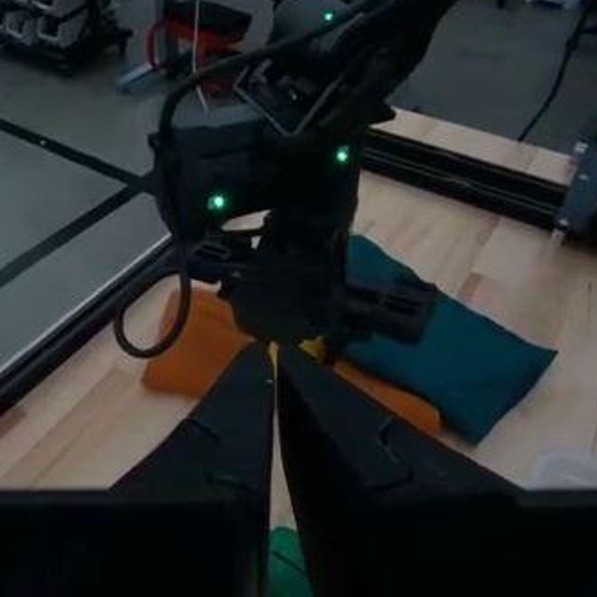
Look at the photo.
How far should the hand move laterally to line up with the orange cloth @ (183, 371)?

42 mm left

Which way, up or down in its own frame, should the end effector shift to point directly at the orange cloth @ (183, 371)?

down

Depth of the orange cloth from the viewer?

approximately 481 mm

